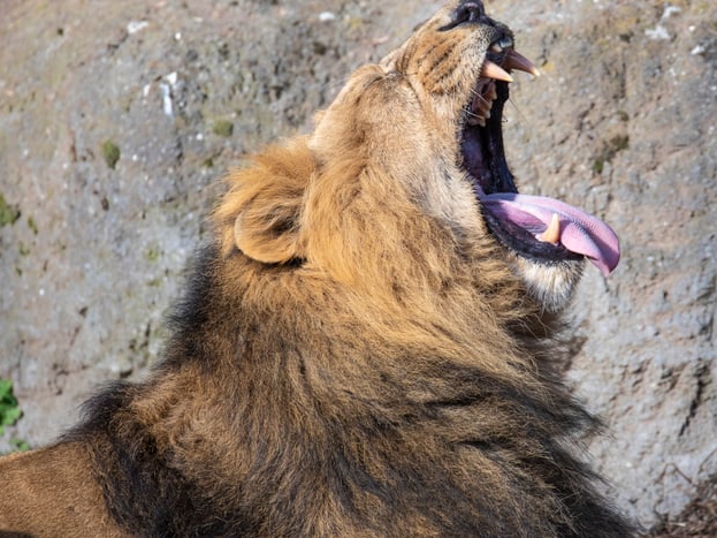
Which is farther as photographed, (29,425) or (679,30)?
(29,425)

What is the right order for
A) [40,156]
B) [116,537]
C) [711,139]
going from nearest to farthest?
1. [116,537]
2. [711,139]
3. [40,156]

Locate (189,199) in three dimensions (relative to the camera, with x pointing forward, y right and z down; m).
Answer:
(11.14, -0.90, -0.37)

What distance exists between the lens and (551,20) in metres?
10.8

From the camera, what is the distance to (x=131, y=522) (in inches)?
223

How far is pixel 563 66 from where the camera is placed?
34.3ft

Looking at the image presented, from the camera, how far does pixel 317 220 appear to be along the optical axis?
5953mm

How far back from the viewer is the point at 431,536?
563 cm

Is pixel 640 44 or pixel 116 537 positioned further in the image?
pixel 640 44

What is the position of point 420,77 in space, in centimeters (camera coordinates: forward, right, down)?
(664, 20, -60)

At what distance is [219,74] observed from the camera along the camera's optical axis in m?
11.3

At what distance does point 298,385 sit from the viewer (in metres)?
5.70

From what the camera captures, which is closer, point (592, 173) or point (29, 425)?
point (592, 173)

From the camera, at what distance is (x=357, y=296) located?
584cm

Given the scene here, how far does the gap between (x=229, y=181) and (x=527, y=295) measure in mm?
983

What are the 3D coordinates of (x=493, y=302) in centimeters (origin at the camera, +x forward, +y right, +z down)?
(620, 40, 10)

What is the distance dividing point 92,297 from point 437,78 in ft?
17.1

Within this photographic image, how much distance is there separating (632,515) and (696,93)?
2.03m

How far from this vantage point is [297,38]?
1156 cm

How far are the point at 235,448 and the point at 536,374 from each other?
110 centimetres

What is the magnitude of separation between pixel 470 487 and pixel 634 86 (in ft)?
15.8

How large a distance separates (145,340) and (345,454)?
5.68 meters

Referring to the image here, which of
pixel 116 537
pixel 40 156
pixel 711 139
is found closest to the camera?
pixel 116 537
